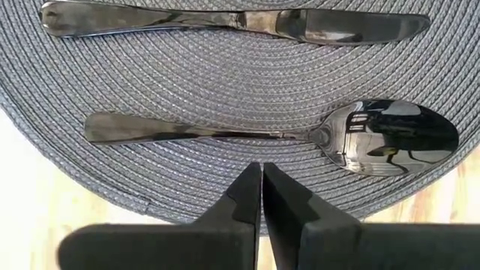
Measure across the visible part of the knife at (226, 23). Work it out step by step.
Real size ≈ 22.3 cm
Opposite edges: (39, 18), (425, 29)
Size in pixels = sqrt((425 - 39)^2 + (29 - 18)^2) = 386 px
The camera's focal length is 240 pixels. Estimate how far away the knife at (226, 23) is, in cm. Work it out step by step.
Distance = focal length * real size / size in pixels = 240 * 22.3 / 386 = 13.9 cm
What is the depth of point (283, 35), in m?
0.139
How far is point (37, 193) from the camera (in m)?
0.140
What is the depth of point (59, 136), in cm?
13.8
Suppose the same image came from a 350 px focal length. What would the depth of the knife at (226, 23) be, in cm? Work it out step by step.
Distance = focal length * real size / size in pixels = 350 * 22.3 / 386 = 20.2 cm
